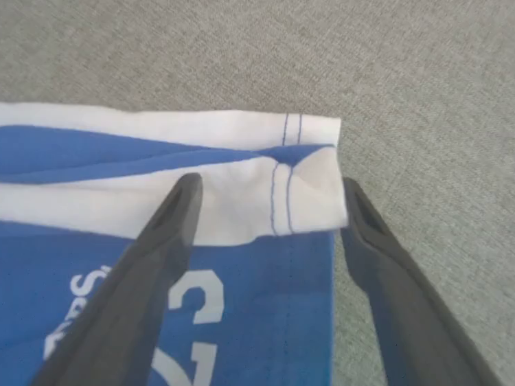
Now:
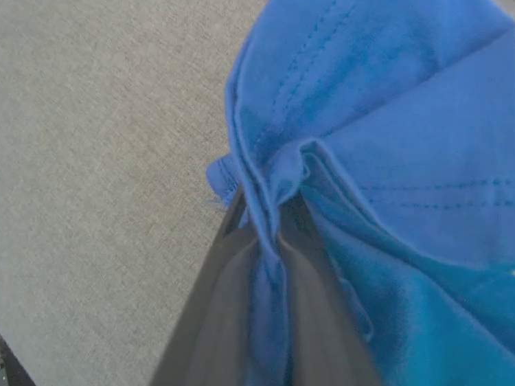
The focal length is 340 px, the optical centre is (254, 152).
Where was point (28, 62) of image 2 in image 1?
out of view
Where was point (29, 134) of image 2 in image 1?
out of view
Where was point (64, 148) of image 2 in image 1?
out of view
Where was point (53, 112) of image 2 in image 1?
out of view
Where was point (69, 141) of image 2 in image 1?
out of view
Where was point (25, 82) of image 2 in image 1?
out of view
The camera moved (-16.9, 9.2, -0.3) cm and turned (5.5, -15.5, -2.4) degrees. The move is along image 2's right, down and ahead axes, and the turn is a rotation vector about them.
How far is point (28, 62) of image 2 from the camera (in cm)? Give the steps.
Same point in image 1: out of view, so can't triangulate
Depth by eye ≈ 21.3 cm
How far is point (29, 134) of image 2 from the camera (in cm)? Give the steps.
Same point in image 1: out of view, so can't triangulate
Depth by eye ≈ 20.1 cm
